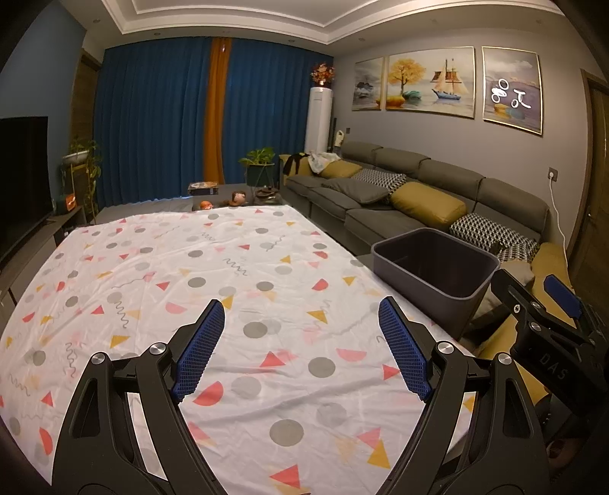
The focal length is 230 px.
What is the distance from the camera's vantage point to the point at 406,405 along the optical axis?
0.642 feet

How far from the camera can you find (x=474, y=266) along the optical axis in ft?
1.41

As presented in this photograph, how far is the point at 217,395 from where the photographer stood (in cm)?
19.5

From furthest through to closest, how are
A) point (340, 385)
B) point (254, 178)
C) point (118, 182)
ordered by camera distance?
point (118, 182)
point (254, 178)
point (340, 385)

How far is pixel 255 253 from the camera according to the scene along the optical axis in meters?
0.49

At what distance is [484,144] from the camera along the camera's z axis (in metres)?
1.43

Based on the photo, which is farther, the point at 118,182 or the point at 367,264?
the point at 118,182

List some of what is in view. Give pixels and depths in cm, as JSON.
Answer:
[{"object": "patterned cloth", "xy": [190, 267], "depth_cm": 40.9}]

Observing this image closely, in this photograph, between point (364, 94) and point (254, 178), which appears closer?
point (254, 178)

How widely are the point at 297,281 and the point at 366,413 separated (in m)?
0.26

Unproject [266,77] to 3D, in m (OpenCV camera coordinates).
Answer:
(-0.542, -2.450, 2.790)

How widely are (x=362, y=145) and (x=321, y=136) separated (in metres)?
0.80

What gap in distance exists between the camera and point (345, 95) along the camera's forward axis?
9.848ft

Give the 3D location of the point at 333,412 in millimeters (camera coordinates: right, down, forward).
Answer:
(33, 176, 193)

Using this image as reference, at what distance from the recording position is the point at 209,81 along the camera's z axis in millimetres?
2469

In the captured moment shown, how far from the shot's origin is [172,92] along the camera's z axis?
230.5 cm

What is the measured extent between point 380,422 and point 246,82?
3669 millimetres

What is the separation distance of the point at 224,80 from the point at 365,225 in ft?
9.28
